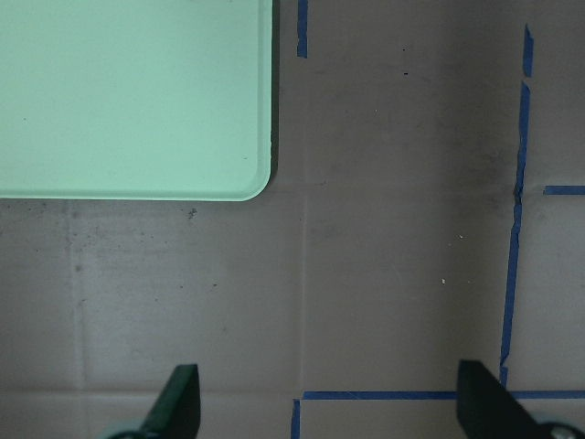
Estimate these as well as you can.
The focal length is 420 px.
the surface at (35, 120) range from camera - 432mm
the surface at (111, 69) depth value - 428mm
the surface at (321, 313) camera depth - 471mm
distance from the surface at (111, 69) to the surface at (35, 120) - 94mm
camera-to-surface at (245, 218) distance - 454mm
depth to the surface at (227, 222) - 454mm
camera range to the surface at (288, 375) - 480mm
